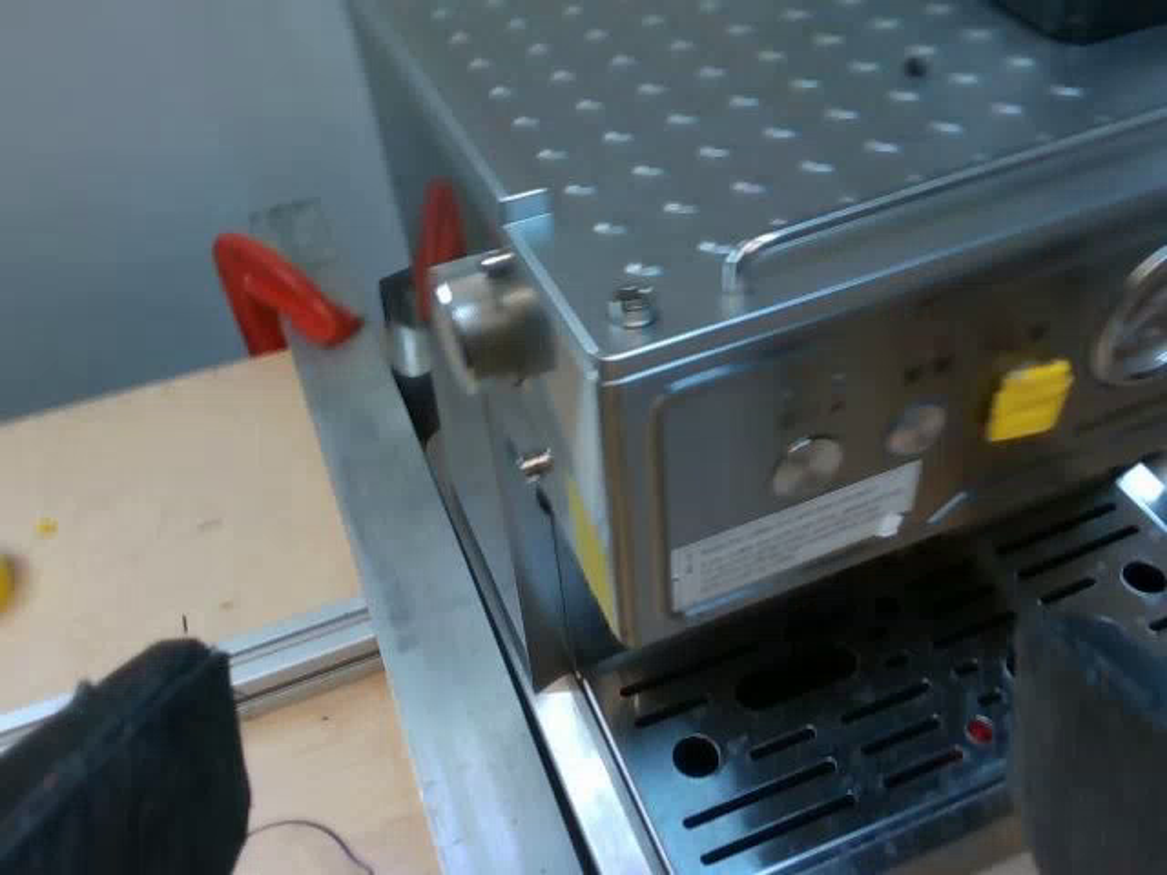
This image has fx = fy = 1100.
Relative to the camera, the metal knob @ (x=489, y=325) sits at a depth of 28.7 cm.
In reality, the yellow tag @ (x=1029, y=398) is 1.9 cm wide.
Of the metal rail @ (x=392, y=549) and the espresso machine @ (x=766, y=164), the shallower in depth is the espresso machine.
Measured in 3D, the distance from the espresso machine @ (x=766, y=164) to the metal knob @ (x=489, y=325) is 8.1 cm.
